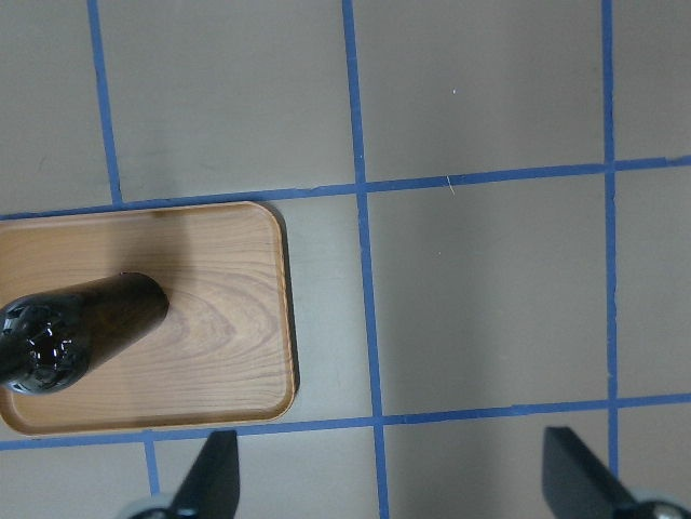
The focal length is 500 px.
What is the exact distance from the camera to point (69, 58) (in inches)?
19.01

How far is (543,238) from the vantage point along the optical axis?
1.622 ft

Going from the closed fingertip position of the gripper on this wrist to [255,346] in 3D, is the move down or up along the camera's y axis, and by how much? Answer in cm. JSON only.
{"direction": "down", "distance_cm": 3.2}

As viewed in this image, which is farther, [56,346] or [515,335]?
[515,335]

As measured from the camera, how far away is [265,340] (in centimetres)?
51.0

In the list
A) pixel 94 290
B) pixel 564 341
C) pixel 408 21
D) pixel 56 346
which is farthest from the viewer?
pixel 564 341

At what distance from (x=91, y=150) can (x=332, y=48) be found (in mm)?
257

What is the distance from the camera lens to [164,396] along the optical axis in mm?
520

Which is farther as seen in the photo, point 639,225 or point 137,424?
point 137,424

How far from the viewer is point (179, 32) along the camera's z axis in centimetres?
47.8

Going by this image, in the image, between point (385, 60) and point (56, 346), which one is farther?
point (385, 60)

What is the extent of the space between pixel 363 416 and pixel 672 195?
14.90 inches

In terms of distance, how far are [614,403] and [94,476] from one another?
0.55 metres

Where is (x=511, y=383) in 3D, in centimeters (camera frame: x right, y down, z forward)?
(16.5, 12.8, 51.3)

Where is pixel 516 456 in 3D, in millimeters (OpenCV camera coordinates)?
(174, 207, 522)

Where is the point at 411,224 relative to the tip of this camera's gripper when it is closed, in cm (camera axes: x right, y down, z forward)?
(4.9, -9.2, 33.5)

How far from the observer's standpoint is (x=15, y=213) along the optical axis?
0.50 m

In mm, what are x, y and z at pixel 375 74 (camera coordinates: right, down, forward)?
(24, -177, 479)

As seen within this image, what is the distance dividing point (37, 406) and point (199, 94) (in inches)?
14.40

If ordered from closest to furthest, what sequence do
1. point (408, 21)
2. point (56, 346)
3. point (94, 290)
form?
point (56, 346), point (94, 290), point (408, 21)

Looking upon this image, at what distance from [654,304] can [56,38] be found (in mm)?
644

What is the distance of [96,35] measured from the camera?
480 millimetres

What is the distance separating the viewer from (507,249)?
0.50 metres

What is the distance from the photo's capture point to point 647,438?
1.695 feet

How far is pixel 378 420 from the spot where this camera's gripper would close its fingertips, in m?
0.38

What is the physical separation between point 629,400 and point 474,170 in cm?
28.7

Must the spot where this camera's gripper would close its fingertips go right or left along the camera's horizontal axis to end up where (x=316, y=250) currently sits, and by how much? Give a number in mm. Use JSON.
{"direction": "left", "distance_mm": 45}
